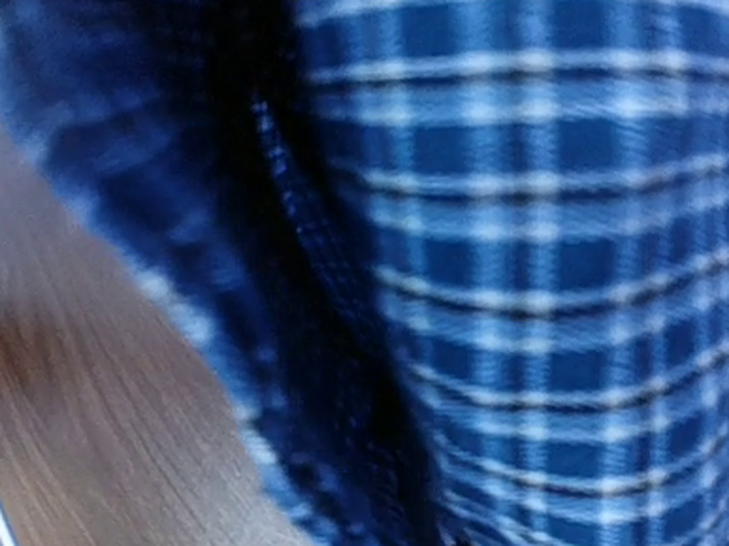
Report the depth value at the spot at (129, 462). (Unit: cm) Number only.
25.7
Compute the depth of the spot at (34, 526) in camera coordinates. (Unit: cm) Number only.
29.2
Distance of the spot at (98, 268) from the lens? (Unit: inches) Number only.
12.3
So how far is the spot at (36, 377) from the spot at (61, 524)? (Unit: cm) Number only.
8.6
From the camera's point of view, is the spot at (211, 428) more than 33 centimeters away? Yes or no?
no
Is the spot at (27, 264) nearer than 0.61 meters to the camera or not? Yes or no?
yes
